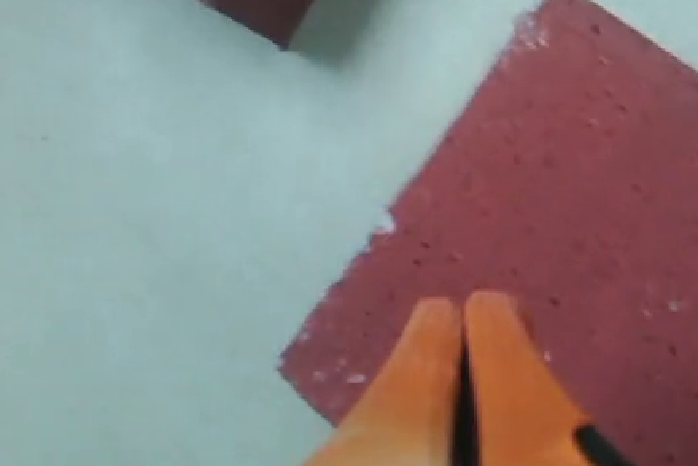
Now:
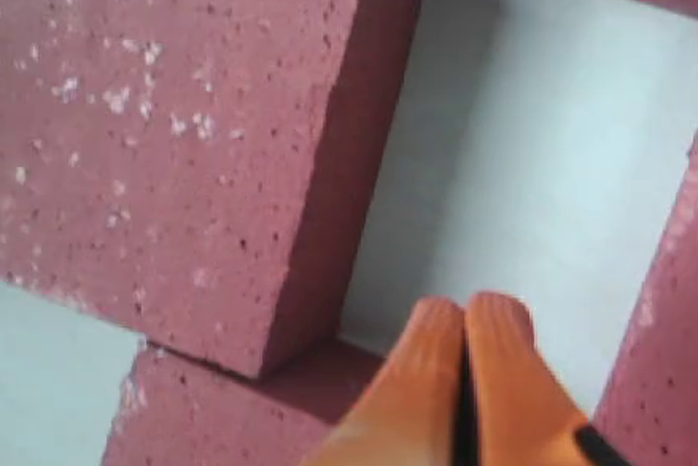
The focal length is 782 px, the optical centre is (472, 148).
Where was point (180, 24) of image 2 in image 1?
out of view
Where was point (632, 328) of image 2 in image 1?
out of view
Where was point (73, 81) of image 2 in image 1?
out of view
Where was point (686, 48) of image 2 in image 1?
out of view
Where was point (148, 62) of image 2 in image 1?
out of view
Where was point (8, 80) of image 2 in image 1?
out of view
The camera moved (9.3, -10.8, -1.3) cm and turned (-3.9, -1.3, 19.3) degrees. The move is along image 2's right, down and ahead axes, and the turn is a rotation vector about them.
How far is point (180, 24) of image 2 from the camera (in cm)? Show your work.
Match in image 1: out of view, so can't triangulate
Depth by eye ~ 19.8 cm
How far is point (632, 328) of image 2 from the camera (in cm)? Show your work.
Match in image 1: out of view, so can't triangulate
Depth by eye ~ 16.9 cm
